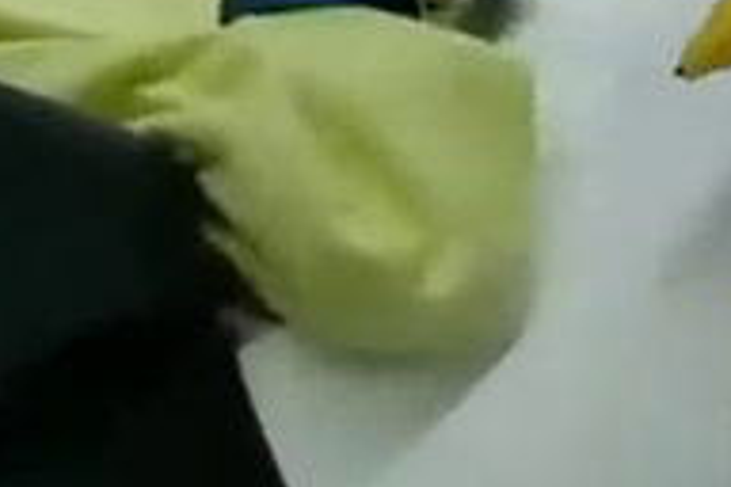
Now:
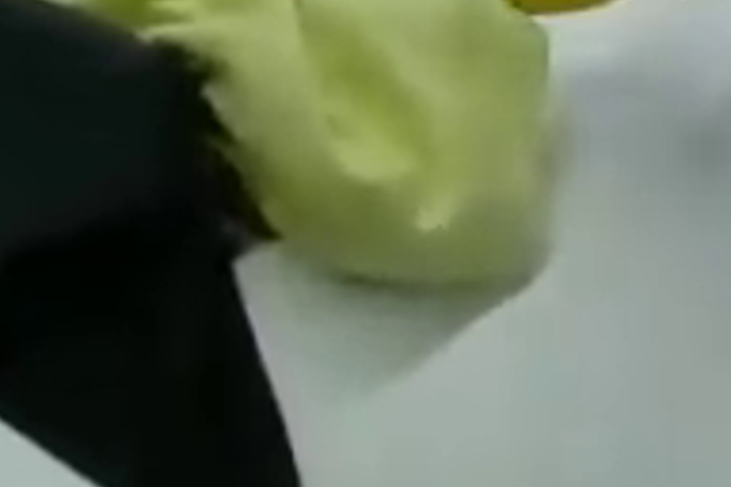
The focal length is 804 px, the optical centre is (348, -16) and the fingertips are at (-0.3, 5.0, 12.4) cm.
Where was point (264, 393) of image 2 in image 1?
[273, 479]
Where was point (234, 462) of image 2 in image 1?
out of view
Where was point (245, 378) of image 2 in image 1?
[254, 466]
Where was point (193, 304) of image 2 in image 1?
[197, 395]
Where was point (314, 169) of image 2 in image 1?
[315, 248]
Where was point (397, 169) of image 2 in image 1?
[400, 240]
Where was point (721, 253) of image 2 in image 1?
[719, 295]
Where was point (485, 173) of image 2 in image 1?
[486, 236]
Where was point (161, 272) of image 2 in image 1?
[163, 365]
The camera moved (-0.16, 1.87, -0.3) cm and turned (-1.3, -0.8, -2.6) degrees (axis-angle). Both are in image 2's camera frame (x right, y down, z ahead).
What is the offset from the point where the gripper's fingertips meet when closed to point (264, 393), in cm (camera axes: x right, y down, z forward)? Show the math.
Match in image 1: (273, 479)
Lens distortion: too large to triangulate
Estimated depth: about 18.4 cm
Right of the camera: about -2.1 cm
Down from the camera: about 10.4 cm
Offset = (right, down, depth) - fingertips = (-2.1, 10.4, 18.4) - (-0.3, 5.0, 12.4) = (-1.8, 5.4, 6.0) cm
Would closing now pinch that exact spot? no
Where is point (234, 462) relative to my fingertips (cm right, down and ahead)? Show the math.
Match in image 1: out of view, so can't triangulate
Estimated depth: about 16.8 cm
Right of the camera: about -2.8 cm
Down from the camera: about 11.6 cm
Offset = (right, down, depth) - fingertips = (-2.8, 11.6, 16.8) - (-0.3, 5.0, 12.4) = (-2.5, 6.6, 4.4) cm
Would closing now pinch that exact spot? no
